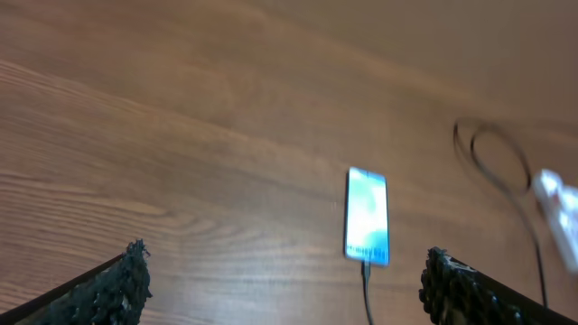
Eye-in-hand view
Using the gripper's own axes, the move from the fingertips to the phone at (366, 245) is 120 millimetres to the right, 245 millimetres down and 285 millimetres forward.
